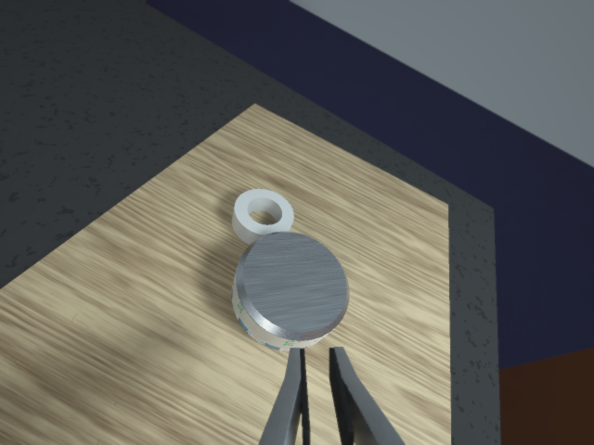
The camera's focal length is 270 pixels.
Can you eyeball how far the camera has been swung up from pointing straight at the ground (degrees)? 42
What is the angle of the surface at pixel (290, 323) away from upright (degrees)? 90
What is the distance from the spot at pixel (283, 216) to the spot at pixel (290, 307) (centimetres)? 9.2
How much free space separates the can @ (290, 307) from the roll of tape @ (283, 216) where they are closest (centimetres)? 0.5
